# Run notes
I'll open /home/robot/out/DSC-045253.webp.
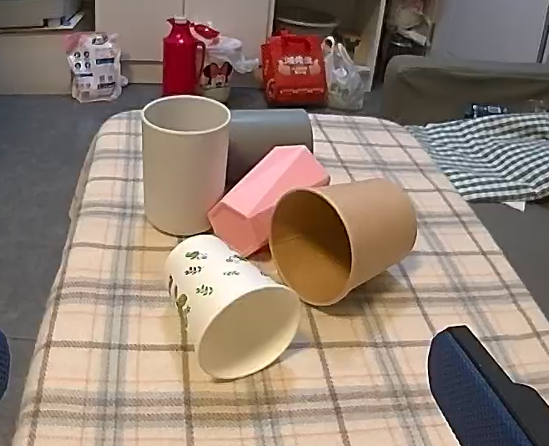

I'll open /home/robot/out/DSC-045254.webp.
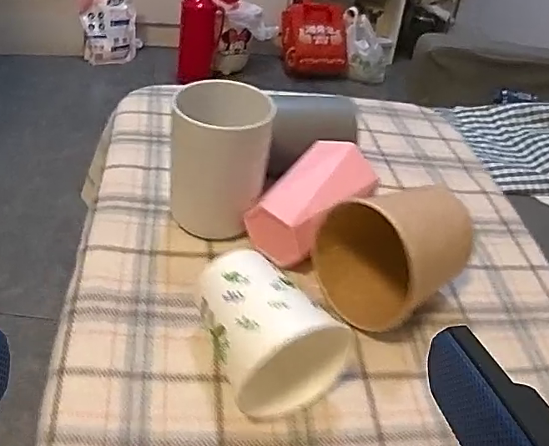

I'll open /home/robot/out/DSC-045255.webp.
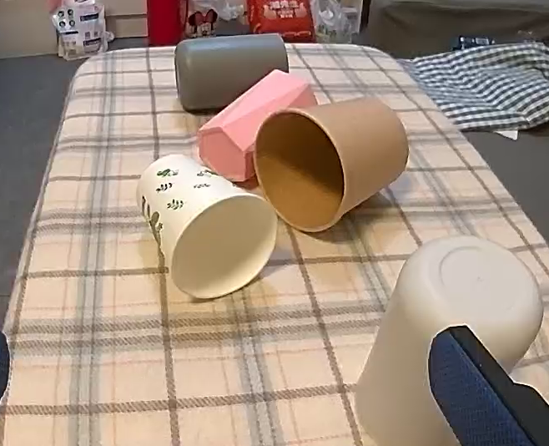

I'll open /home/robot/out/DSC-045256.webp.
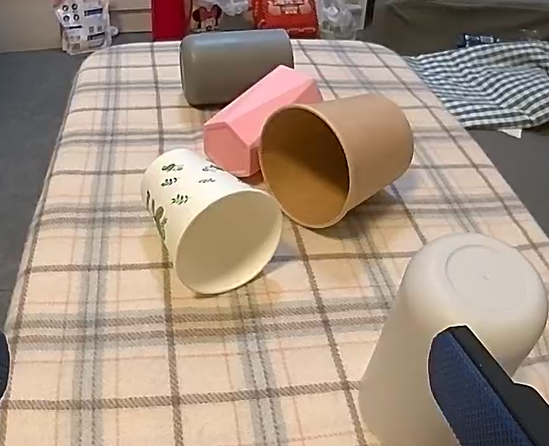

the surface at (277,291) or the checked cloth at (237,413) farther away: surface at (277,291)
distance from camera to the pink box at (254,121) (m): 0.38
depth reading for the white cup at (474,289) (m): 0.20
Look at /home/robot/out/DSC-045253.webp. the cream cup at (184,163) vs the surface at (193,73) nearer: cream cup at (184,163)
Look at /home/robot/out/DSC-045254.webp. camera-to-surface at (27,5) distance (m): 1.61
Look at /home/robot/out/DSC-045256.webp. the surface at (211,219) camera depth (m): 0.28
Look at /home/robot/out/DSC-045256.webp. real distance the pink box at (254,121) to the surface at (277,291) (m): 0.13
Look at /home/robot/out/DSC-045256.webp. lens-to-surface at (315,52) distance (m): 0.61
